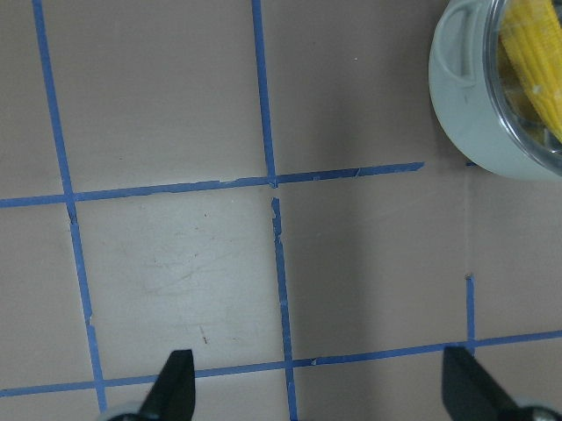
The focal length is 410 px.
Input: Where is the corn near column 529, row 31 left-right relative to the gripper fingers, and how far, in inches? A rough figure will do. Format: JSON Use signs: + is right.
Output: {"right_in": 9}
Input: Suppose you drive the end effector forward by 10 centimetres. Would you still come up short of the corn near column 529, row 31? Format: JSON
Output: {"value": true}
